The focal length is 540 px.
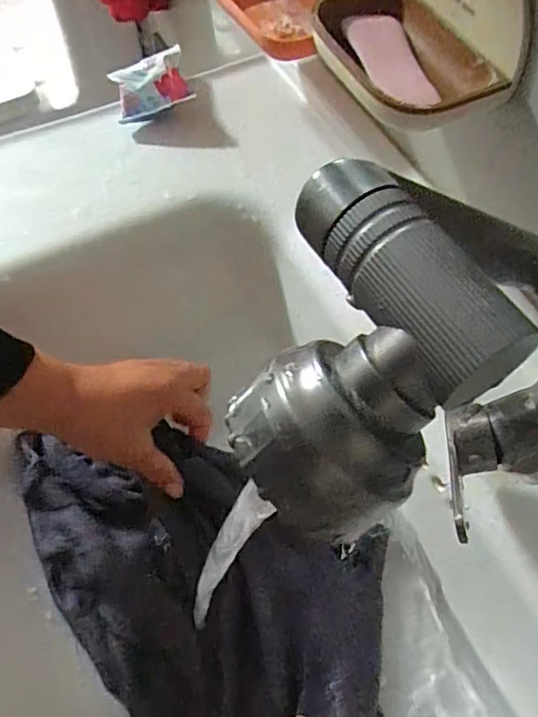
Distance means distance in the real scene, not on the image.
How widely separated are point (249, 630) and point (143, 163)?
0.400 metres

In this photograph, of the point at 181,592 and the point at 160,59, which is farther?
the point at 160,59

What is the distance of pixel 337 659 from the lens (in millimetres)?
398

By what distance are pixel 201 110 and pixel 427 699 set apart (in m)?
0.530

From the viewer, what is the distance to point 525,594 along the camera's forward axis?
0.363 m

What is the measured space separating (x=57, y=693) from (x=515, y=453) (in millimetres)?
329

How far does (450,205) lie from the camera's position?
0.161 meters

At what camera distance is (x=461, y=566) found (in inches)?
15.16

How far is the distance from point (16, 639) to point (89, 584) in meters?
0.060

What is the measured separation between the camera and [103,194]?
0.480 metres

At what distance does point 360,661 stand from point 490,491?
0.521 feet

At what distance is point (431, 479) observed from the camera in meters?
0.398

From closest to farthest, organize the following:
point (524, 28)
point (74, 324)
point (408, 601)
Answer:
point (524, 28) → point (408, 601) → point (74, 324)

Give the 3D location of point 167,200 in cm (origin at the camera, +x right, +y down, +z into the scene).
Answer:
(-8.8, -13.8, 47.5)

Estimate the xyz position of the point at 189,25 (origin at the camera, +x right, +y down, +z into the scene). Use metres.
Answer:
(-0.129, -0.539, 0.878)

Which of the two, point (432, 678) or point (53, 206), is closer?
point (432, 678)

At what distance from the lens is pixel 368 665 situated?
396mm

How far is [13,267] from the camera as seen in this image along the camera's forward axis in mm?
454

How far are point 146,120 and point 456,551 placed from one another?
1.476 ft

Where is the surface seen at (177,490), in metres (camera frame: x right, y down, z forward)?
(-0.072, 0.105, 0.434)

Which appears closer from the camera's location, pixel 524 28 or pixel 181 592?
pixel 524 28

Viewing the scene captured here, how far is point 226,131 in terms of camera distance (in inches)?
19.76

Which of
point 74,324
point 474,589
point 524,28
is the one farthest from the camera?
point 74,324
